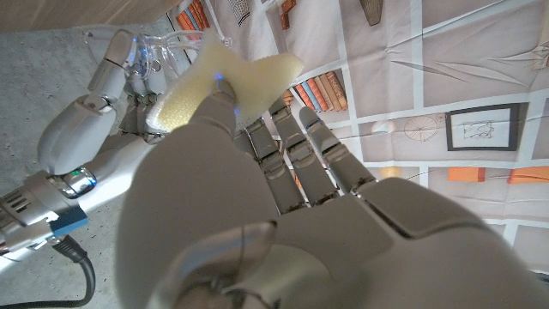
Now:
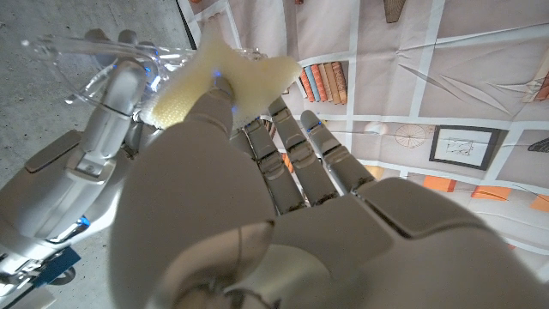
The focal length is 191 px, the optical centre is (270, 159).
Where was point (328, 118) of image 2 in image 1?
[332, 127]
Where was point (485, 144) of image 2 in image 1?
[507, 122]
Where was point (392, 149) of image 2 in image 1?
[405, 146]
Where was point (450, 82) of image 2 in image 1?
[449, 66]
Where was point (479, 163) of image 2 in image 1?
[505, 144]
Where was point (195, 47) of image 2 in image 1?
hidden
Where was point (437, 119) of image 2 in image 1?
[446, 106]
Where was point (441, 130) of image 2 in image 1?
[452, 117]
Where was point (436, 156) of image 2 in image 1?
[454, 145]
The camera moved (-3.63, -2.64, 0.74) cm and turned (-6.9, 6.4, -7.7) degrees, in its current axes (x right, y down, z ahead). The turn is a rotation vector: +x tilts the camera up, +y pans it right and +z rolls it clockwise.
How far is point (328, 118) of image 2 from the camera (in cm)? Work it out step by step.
In image 1: (332, 127)
Lens distortion: small
Corrected for the turn = (332, 127) rotated by (6.9, -6.4, 7.7) degrees = (316, 111)
Shift in x = 316 - 328 = -12 px
Pixels from centre = 316 - 270 = 46 px
Depth = (focal length · move right - pixels from centre · move ahead) / shift = (191 · (-3.63) - 46 · 0.74) / (-12) = (-693.33 - 34.04) / (-12) = -727.37 / (-12) = 60.6 cm
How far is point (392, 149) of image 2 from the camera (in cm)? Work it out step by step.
In image 1: (405, 146)
Lens distortion: small
Corrected for the turn = (405, 146) rotated by (6.9, -6.4, 7.7) degrees = (378, 140)
Shift in x = 378 - 392 = -14 px
Pixels from centre = 378 - 270 = 108 px
Depth = (focal length · move right - pixels from centre · move ahead) / shift = (191 · (-3.63) - 108 · 0.74) / (-14) = (-693.33 - 79.92) / (-14) = -773.25 / (-14) = 55.2 cm
